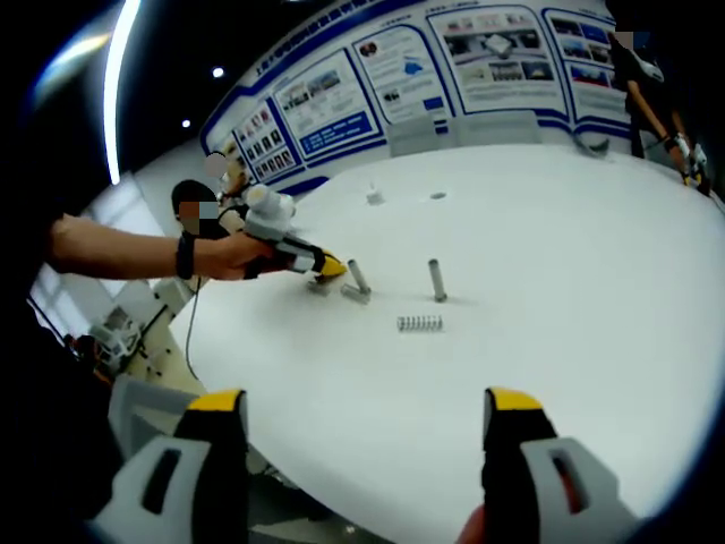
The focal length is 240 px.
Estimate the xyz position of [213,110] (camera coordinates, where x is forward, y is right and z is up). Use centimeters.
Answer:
(259.4, -256.4, 285.7)

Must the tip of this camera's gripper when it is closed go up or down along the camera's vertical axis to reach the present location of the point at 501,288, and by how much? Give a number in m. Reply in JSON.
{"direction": "up", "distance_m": 0.052}

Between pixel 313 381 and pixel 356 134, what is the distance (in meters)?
2.524

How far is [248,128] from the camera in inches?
103.56

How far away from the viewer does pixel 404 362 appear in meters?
0.239

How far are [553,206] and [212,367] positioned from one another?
70.7 cm

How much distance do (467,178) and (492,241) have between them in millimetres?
328

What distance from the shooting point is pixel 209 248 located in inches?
10.96

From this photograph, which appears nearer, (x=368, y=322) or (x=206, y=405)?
(x=206, y=405)

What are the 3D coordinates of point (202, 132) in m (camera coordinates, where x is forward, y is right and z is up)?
(3.032, -3.102, 2.811)

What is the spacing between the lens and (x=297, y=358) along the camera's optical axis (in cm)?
29.6

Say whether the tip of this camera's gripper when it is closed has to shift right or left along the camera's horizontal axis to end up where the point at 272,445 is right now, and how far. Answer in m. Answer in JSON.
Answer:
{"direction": "left", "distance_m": 0.108}

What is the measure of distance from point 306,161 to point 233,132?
5.123 feet

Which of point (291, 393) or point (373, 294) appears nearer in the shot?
point (291, 393)

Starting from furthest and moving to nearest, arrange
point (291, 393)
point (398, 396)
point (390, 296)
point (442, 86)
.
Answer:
point (442, 86) > point (390, 296) > point (291, 393) > point (398, 396)

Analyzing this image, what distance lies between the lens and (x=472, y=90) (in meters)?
1.343

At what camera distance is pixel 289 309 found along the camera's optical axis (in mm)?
390

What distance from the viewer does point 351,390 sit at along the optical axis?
235 millimetres

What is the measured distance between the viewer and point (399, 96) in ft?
5.517

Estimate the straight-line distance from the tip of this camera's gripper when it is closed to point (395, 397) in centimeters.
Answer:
10.3

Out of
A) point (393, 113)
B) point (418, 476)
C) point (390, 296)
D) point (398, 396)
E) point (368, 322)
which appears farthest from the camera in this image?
point (393, 113)

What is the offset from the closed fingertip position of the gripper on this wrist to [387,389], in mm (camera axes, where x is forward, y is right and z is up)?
(96, 18, -47)

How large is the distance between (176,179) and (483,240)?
4968mm

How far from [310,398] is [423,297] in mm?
187

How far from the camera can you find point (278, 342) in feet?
1.101

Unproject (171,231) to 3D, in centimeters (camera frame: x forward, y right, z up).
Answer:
(316.8, -351.3, 88.4)

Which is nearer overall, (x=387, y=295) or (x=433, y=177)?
(x=387, y=295)
